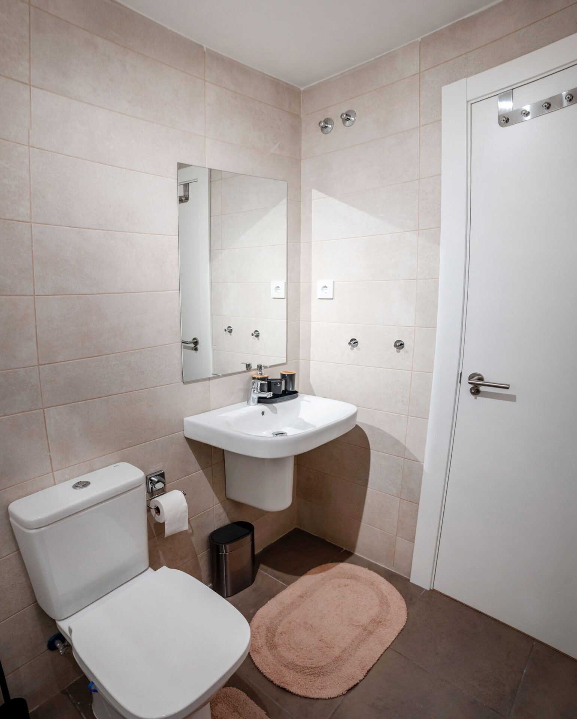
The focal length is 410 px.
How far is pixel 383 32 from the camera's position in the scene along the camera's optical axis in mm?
1601

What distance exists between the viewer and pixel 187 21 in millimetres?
1496

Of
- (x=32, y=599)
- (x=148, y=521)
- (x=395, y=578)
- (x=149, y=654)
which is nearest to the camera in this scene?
(x=149, y=654)

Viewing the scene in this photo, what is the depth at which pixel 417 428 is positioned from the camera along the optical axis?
185cm

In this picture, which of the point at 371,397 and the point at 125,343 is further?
the point at 371,397

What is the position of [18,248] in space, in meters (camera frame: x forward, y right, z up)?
(1.23, -0.81, 0.33)

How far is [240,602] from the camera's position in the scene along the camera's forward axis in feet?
6.03

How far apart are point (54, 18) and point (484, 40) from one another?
1.46 metres

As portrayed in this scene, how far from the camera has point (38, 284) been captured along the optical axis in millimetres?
1280

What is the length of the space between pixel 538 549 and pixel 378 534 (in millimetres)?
713

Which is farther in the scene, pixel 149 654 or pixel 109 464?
pixel 109 464

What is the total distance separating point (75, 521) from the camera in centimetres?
126

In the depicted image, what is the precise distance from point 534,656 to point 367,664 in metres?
0.65

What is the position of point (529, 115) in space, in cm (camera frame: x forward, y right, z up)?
(144, 85, 86)

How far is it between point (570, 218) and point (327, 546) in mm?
1877

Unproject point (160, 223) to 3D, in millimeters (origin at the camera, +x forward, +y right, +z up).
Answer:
(1570, -492, 523)

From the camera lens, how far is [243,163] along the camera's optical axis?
1.85 m

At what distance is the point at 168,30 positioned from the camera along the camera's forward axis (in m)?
1.53

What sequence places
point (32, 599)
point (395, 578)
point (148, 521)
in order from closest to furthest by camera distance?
1. point (32, 599)
2. point (148, 521)
3. point (395, 578)

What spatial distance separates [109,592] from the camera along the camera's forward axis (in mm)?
1367

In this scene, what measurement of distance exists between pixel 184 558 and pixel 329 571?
28.5 inches

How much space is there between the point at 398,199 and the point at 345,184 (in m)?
0.30

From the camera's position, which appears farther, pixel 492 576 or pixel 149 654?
pixel 492 576
